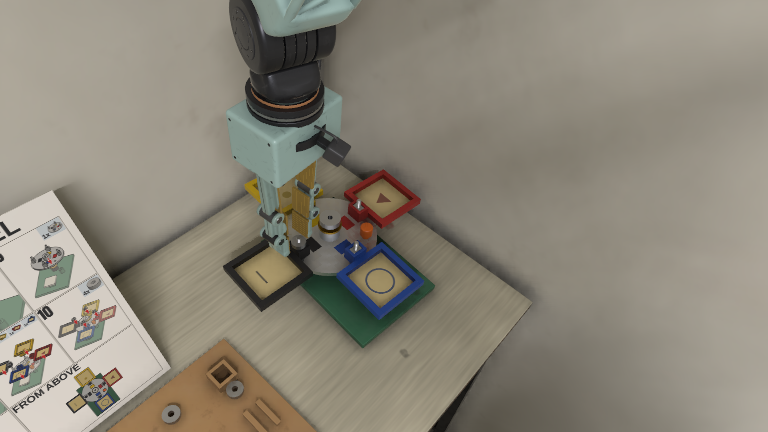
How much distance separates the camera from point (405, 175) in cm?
99.4

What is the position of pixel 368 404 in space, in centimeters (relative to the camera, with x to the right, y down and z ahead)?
(-2.3, 27.4, 76.5)

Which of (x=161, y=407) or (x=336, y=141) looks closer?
(x=336, y=141)

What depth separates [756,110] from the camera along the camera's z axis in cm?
54.6

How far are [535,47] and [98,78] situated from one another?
0.55 m

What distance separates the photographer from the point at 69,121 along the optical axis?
2.149 feet

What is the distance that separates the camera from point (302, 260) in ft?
2.81

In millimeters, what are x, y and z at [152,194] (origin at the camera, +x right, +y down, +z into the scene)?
(-367, -34, 832)

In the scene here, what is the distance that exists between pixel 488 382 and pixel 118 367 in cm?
78.9

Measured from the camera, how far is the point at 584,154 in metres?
0.71

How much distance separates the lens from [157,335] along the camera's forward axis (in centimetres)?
79.9

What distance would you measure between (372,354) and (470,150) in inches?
14.13

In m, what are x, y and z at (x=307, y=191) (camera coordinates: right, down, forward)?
(-0.110, -0.035, 0.754)

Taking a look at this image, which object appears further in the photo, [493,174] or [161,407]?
[493,174]

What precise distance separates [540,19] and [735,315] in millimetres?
461

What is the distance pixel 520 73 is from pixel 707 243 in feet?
1.06

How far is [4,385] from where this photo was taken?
2.034 feet

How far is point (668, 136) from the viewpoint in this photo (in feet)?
2.04

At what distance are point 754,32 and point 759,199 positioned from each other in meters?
0.19

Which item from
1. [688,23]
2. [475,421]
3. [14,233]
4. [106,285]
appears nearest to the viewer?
[688,23]

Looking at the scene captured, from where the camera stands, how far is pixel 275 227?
2.409 feet

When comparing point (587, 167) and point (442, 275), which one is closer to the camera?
point (587, 167)

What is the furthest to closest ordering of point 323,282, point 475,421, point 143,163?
point 475,421 → point 323,282 → point 143,163
